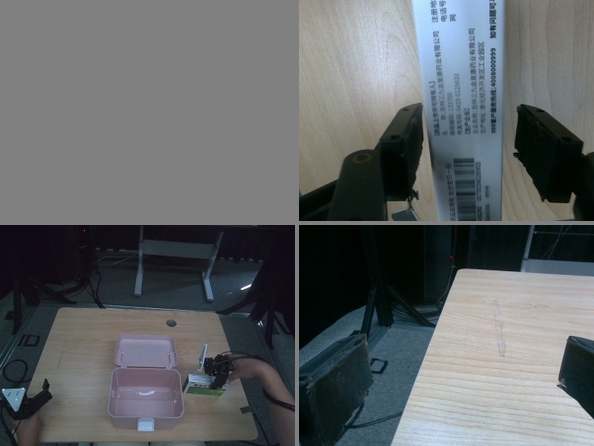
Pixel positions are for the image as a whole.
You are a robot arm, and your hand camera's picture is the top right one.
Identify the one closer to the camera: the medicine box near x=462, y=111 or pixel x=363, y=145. medicine box near x=462, y=111
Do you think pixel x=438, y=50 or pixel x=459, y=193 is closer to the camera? pixel x=438, y=50
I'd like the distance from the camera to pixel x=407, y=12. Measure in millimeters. 151
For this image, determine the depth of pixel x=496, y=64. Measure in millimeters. 75
